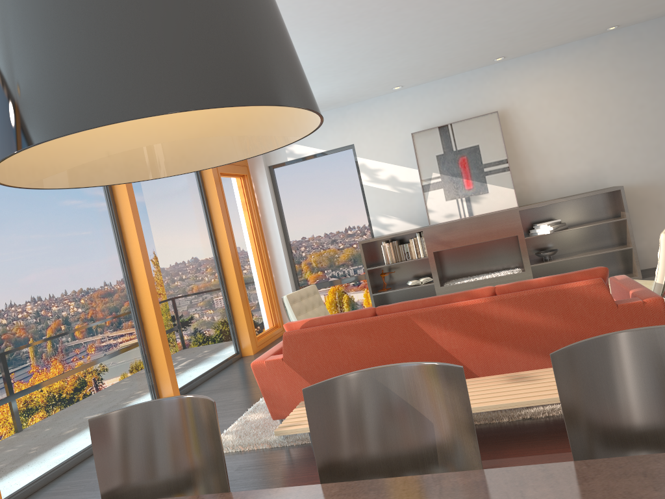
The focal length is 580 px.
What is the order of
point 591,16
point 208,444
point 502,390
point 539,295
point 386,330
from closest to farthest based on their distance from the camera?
1. point 208,444
2. point 502,390
3. point 539,295
4. point 386,330
5. point 591,16

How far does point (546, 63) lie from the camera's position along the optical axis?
305 inches

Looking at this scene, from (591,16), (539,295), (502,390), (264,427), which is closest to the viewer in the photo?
(502,390)

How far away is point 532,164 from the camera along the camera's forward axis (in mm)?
7901

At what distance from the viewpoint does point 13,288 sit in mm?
4424

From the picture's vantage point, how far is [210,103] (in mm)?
780

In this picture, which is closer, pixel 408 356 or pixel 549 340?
pixel 549 340

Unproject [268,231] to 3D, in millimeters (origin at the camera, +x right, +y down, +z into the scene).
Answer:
(-985, -198, 8865)

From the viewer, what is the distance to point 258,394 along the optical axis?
18.3 ft

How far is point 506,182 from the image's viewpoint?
7.71m

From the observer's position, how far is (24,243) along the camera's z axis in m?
4.61

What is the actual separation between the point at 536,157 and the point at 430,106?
1.63 metres

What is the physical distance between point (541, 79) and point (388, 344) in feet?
18.3

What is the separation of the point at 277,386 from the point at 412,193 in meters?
4.98

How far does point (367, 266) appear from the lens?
7996 millimetres

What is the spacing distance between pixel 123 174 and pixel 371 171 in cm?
738

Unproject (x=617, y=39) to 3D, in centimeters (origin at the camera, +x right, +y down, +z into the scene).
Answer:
(371, -267, 750)

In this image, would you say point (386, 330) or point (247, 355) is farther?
point (247, 355)

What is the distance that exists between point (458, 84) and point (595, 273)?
5.29m

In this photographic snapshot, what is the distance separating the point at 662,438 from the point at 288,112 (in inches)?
50.5

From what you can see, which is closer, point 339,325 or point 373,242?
point 339,325

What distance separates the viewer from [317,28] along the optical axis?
5.02m

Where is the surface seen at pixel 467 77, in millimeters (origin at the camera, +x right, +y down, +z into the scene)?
(1888, -2325, 8030)
